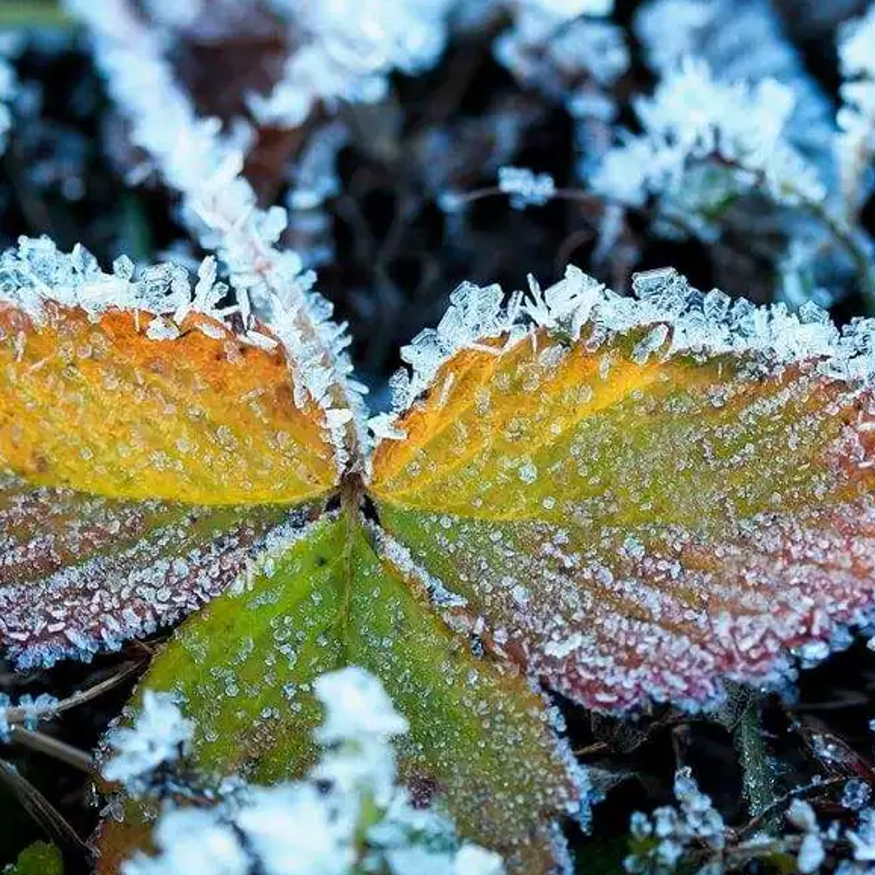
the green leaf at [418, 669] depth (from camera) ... 105 mm
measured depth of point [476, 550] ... 107 mm
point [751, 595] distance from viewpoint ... 103 mm
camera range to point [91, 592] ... 106 mm
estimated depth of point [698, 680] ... 102 mm
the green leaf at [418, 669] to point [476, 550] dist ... 7 mm
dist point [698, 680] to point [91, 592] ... 32 mm
